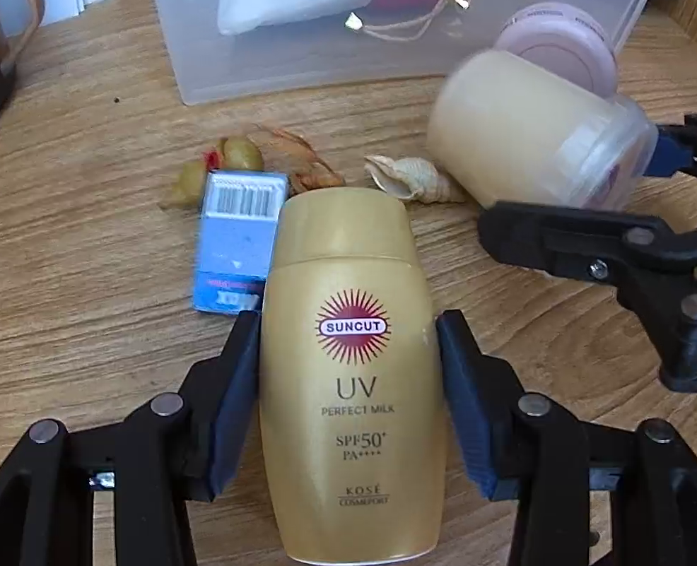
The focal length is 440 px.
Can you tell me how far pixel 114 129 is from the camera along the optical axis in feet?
0.553

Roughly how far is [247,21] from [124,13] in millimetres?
145

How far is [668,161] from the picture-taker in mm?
129

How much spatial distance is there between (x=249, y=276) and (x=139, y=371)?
1.89 inches

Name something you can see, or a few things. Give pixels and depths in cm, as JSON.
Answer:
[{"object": "small seashell", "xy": [410, 180], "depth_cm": 15.3}, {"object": "blue barcoded box", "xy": [237, 244], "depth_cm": 13.3}, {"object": "gold Suncut sunscreen bottle", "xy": [351, 371], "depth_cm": 10.1}, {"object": "tub", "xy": [537, 141], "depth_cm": 11.8}]

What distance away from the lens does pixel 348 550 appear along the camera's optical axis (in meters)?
0.087

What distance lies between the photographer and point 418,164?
155mm

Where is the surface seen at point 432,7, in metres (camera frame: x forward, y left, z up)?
(0.157, -0.037, 0.118)

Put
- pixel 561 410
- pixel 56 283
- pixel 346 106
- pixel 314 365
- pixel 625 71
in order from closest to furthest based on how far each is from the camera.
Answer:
pixel 561 410
pixel 314 365
pixel 56 283
pixel 346 106
pixel 625 71

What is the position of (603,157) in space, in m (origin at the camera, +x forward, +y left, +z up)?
(0.108, -0.075, 0.034)

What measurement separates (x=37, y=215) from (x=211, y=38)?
0.104 metres

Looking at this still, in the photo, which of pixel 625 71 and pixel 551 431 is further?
pixel 625 71

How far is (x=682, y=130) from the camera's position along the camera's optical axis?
0.125 m

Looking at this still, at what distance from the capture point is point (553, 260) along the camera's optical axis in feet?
0.334

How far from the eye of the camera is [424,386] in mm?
105

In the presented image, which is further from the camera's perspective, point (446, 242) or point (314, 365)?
point (446, 242)

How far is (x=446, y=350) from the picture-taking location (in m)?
0.108
